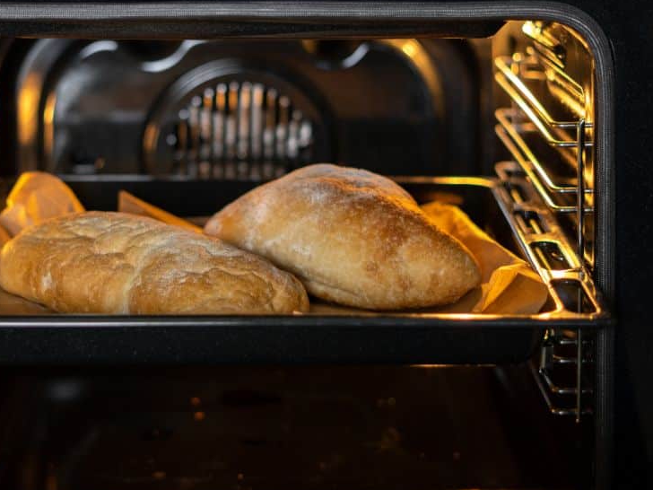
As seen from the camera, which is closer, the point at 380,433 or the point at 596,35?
the point at 596,35

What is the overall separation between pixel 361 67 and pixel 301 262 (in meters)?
0.52

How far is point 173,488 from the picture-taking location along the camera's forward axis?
50.5 inches

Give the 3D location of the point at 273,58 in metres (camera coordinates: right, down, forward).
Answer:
(-0.08, -0.28, 1.65)

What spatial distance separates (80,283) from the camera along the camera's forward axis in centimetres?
118

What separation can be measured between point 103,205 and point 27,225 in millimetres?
161

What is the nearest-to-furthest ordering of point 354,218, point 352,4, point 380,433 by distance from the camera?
point 352,4 → point 354,218 → point 380,433

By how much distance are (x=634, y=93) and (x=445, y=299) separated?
0.31 meters

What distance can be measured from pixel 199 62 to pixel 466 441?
0.67 m

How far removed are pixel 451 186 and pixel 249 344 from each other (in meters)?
0.59

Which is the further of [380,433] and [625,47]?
[380,433]

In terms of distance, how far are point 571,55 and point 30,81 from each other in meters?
0.83

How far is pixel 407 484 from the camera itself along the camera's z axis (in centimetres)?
131

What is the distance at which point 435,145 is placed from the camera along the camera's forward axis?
1675 millimetres

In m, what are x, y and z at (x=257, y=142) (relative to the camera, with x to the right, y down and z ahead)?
(-0.10, -0.16, 1.68)

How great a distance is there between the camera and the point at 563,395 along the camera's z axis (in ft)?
4.21

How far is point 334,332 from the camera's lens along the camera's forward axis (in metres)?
1.04

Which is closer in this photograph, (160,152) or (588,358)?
(588,358)

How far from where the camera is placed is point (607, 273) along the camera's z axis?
1065 mm

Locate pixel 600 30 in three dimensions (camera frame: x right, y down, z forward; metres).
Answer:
(0.25, -0.20, 1.05)

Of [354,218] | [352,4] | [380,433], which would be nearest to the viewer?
[352,4]

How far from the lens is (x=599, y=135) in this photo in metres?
1.06

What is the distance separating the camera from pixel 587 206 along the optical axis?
47.3 inches
